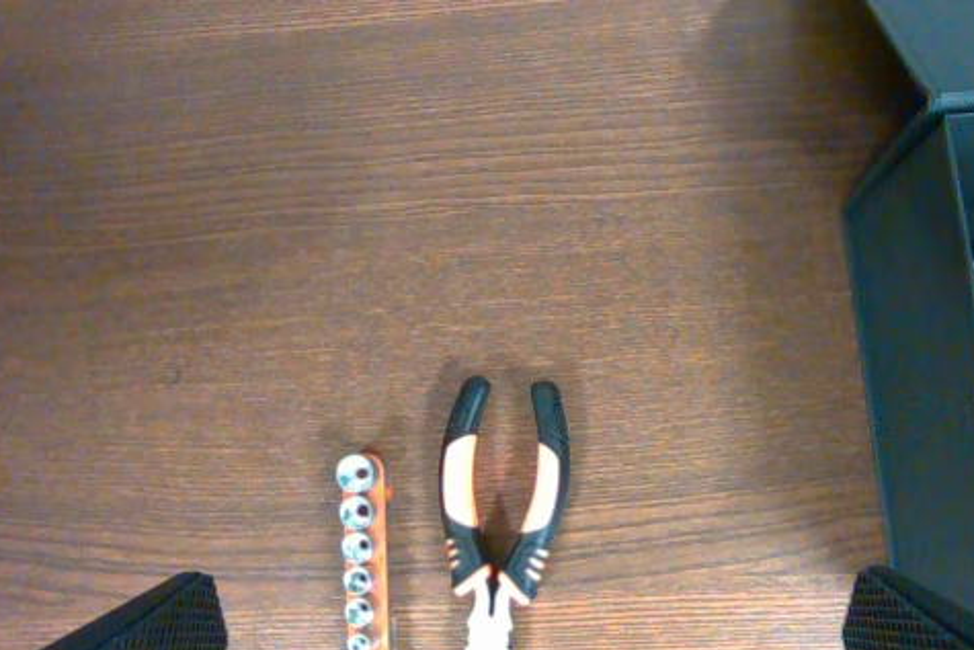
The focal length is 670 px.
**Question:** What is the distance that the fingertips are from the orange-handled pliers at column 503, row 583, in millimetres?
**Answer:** Approx. 183 millimetres

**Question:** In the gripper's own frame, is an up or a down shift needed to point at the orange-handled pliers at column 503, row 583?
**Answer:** Down

